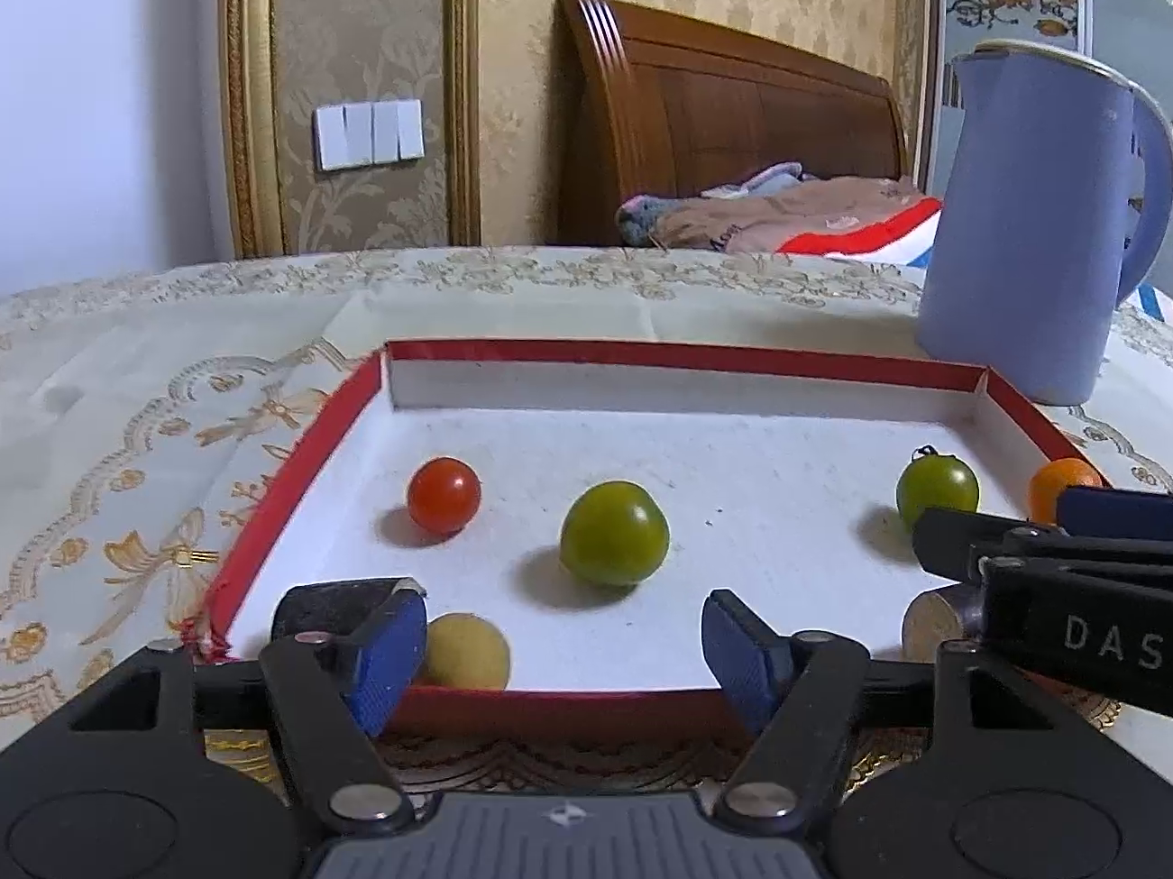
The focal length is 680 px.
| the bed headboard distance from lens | 125 centimetres |
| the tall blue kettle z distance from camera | 34 centimetres |
